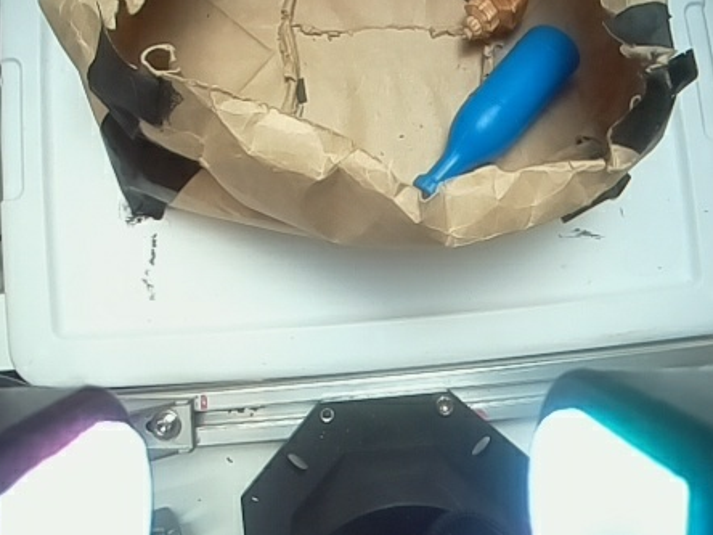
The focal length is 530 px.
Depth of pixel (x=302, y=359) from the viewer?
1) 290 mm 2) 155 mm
1)
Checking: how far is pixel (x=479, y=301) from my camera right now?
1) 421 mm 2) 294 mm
2)
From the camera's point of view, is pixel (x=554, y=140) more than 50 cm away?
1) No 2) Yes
1)
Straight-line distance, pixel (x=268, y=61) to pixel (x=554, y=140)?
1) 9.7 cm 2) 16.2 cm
2)
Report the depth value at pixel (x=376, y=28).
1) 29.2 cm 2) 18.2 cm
1)
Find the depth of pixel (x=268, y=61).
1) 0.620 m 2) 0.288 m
2)
